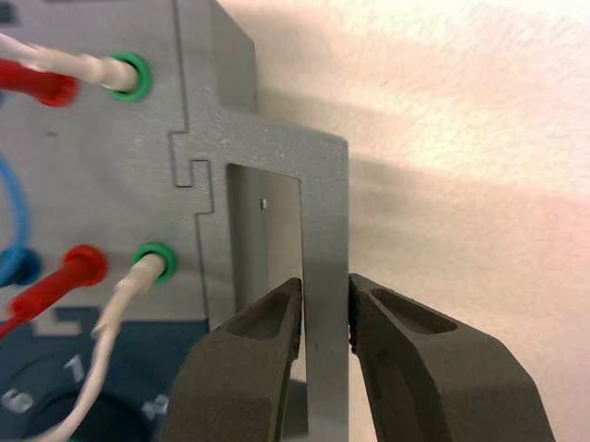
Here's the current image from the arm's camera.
The distance of the grey handle at pixel (325, 203) from the spot at pixel (386, 396) is about 57 millimetres.
The vector from the spot at pixel (72, 178) to the spot at pixel (526, 318) has a length of 242 millimetres.
The z-distance from the camera to the grey handle at pixel (325, 203) is 120 millimetres.
Of the spot at pixel (386, 396) and the spot at pixel (316, 330), the one in front from the camera's view is the spot at pixel (386, 396).
distance from the spot at pixel (316, 330) to the spot at pixel (201, 278) is roughly 41 millimetres
Going straight from the spot at pixel (442, 193) to the spot at pixel (260, 148) covers 131 millimetres.
By my estimate, the spot at pixel (526, 318) is 228 millimetres from the camera.
The picture puts the spot at pixel (260, 148) at a depth of 119 millimetres.
